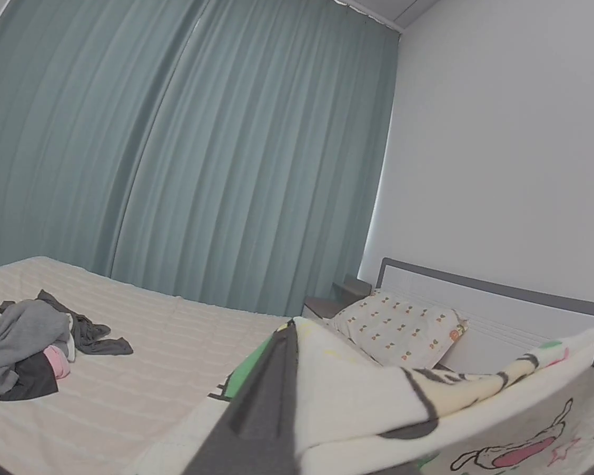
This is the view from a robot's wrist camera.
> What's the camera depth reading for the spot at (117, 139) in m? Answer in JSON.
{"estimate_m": 1.42}
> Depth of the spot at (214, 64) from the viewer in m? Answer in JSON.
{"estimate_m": 1.56}
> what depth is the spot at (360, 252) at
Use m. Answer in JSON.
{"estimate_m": 2.05}
